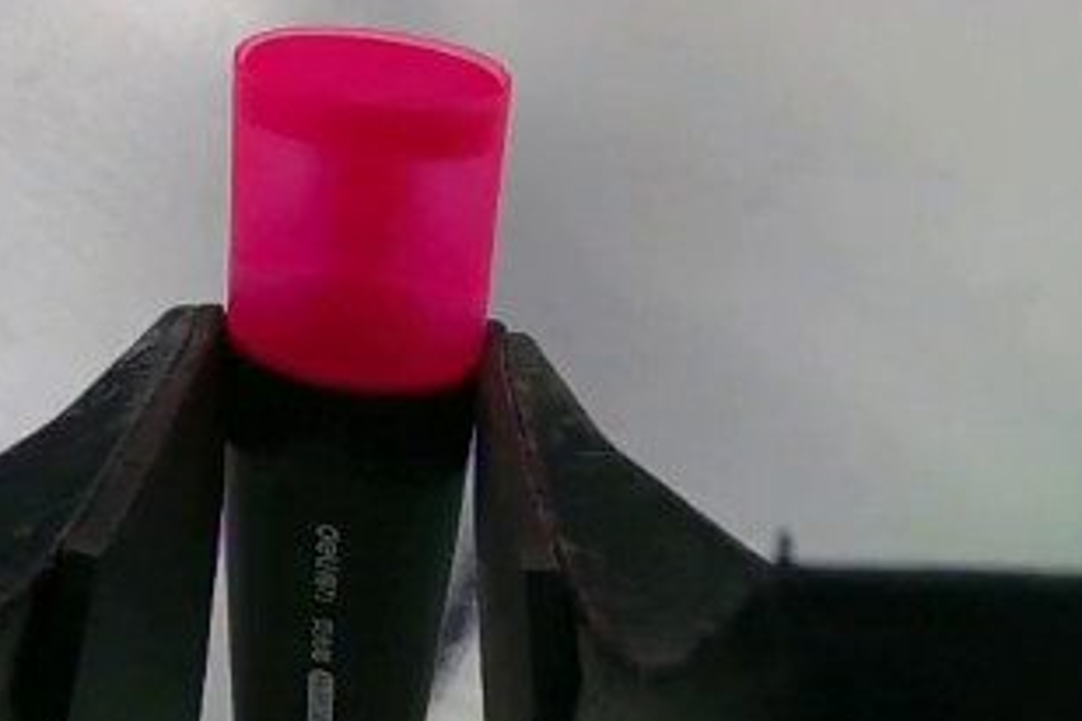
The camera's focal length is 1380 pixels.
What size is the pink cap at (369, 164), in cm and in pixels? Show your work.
Actual size ≈ 3.6 cm
Edge pixels: (362, 390), (374, 33)
Size in pixels = √((374 - 362)² + (390 - 33)²) = 357 px
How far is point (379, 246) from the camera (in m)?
0.130
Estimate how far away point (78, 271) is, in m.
0.314
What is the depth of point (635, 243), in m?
0.319
